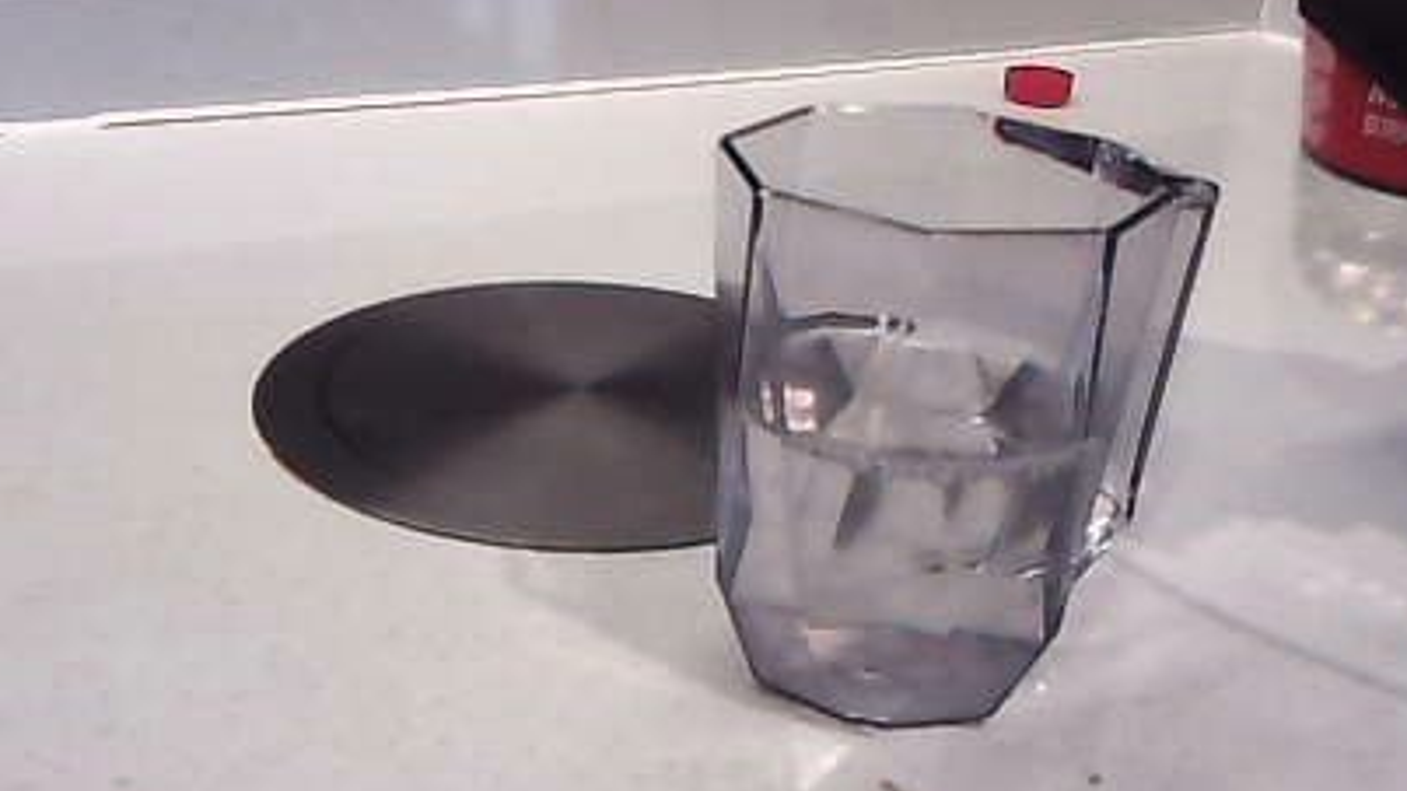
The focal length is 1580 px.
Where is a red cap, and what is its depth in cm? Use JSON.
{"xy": [1037, 82], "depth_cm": 78.3}
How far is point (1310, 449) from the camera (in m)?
0.438
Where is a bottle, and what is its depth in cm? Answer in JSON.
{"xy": [1394, 124], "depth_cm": 36.8}
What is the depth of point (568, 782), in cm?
28.6
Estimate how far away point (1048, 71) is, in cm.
78.9
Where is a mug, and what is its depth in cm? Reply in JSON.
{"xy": [953, 411], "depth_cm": 27.1}
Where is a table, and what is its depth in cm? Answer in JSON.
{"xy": [29, 764], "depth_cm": 27.9}
